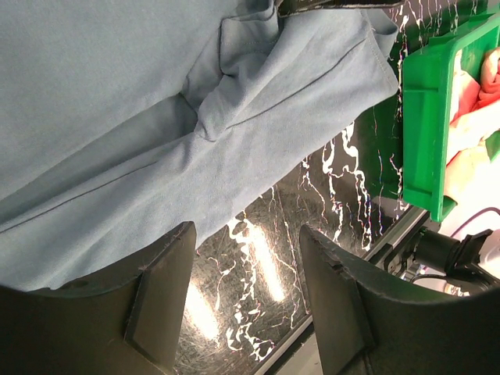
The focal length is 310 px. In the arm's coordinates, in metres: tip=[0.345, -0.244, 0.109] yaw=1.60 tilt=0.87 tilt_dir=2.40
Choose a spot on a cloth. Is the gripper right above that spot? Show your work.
Cloth: pixel (155, 113)
Where the gripper would land: (167, 189)
Offset right in the image ~ -0.004 m
Offset up in the image ~ 0.052 m
Image right, in the arm's axes = (cos(yaw), sin(yaw)) = (cos(1.60), sin(1.60)) = (-0.029, 1.000)
Image up, in the arm's axes = (-sin(yaw), cos(yaw)) = (-1.000, -0.029)
Move = offset right * image right + offset up * image up = -0.004 * (-0.029, 1.000) + 0.052 * (-1.000, -0.029) = (-0.052, -0.006) m
Target = tip + move = (0.345, -0.244) + (-0.052, -0.006) = (0.293, -0.250) m
Length of the move = sqrt((-0.052)**2 + (-0.006)**2) = 0.052 m
Lined up (within 0.02 m)? 0.052 >= 0.02, so no
